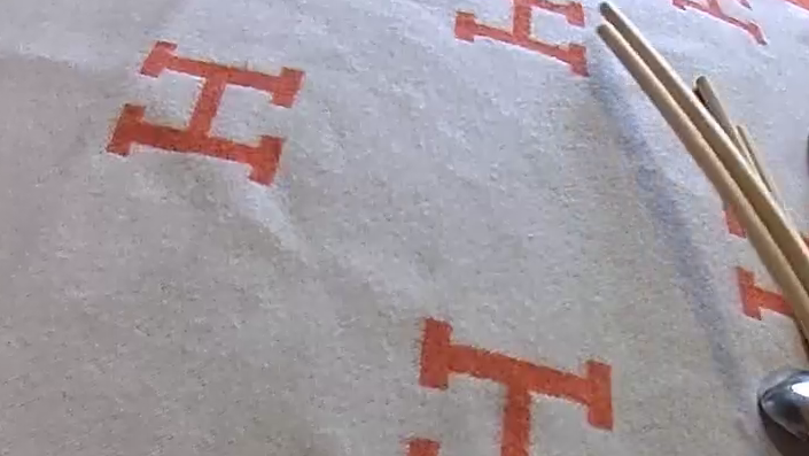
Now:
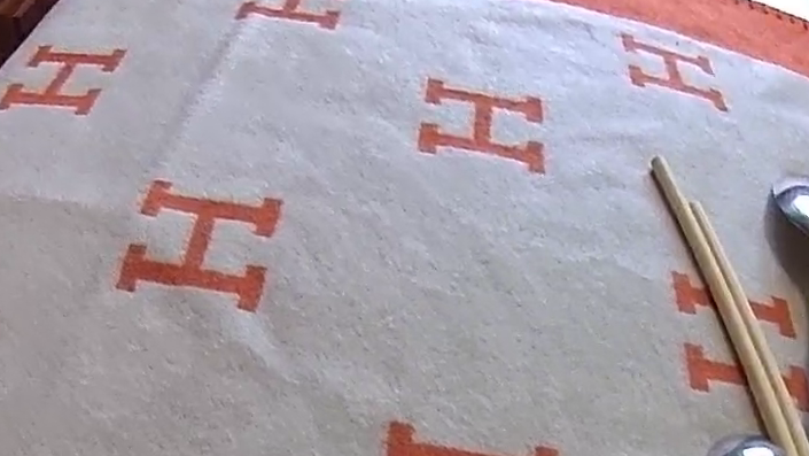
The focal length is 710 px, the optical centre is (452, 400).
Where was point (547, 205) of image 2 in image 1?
[593, 108]
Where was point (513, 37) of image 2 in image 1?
out of view
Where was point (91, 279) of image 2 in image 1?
[76, 142]
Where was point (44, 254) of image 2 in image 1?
[23, 114]
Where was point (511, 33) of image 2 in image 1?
out of view
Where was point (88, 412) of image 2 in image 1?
[63, 291]
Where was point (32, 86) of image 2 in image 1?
out of view
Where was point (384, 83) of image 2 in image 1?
out of view
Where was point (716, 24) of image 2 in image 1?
out of view
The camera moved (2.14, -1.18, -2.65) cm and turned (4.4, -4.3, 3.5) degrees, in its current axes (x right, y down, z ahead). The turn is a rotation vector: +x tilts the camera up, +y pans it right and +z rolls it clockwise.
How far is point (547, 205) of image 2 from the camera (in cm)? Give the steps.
Same point in image 1: (593, 108)
Lens distortion: too large to triangulate
Depth ≈ 23.3 cm
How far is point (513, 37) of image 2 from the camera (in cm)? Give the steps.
Same point in image 1: out of view, so can't triangulate
Depth ≈ 28.1 cm
